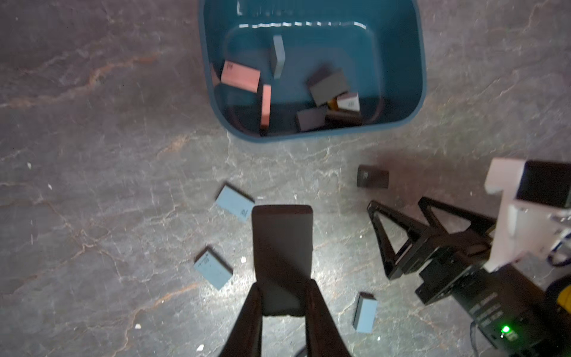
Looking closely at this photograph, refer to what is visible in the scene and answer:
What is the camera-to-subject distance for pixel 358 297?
0.966 feet

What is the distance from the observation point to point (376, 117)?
288 millimetres

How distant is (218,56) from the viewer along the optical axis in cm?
24.1

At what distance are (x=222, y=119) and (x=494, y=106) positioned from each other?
43.7 centimetres

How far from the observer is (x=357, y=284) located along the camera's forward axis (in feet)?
0.96

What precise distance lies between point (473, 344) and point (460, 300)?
0.16 meters

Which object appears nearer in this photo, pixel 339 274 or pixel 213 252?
pixel 213 252

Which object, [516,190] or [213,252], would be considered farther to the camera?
[213,252]

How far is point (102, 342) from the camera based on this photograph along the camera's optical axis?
23.7 cm

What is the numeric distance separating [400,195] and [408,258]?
141mm

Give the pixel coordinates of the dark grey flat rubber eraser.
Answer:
(281,247)

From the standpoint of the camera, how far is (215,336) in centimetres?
25.9

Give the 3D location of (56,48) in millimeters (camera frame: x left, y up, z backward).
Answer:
(256, 135, -225)

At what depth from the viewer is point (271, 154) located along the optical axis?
26.9 centimetres

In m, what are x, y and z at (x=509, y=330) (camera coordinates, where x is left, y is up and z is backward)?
(-0.178, -0.113, -0.157)

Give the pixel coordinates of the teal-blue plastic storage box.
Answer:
(309, 134)

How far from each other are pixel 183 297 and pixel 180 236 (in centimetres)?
7.3

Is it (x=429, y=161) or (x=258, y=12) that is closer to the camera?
(x=258, y=12)

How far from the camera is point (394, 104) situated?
275mm
